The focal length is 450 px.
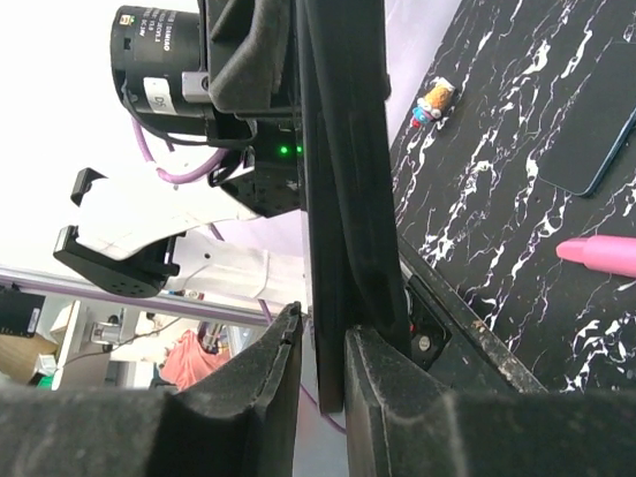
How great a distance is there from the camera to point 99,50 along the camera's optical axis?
656 millimetres

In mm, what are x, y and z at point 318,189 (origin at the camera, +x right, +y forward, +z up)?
(0, 116, 12)

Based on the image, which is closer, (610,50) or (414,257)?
(610,50)

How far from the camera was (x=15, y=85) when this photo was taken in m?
0.652

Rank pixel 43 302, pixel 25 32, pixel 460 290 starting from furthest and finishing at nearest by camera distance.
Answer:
pixel 43 302
pixel 25 32
pixel 460 290

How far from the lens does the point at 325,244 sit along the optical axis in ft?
0.394

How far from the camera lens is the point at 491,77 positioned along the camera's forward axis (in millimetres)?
608

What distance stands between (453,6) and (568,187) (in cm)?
43.2

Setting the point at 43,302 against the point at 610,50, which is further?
the point at 43,302

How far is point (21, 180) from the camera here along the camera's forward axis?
0.712 m

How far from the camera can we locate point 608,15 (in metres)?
0.466

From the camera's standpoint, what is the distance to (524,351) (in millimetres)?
457

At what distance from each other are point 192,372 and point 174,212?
121.7cm

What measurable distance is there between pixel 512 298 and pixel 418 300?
0.164m

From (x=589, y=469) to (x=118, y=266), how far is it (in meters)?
0.461

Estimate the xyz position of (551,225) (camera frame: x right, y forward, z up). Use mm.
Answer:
(244, 466, 14)

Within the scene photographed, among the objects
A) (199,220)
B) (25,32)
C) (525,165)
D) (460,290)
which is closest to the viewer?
(199,220)

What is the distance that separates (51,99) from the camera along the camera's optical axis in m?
0.673

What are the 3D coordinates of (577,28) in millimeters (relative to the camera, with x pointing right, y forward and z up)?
(289, 499, 234)

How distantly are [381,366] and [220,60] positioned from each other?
0.393ft

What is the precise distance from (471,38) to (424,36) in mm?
117

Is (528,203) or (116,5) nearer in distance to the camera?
(528,203)

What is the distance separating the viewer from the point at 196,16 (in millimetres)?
248
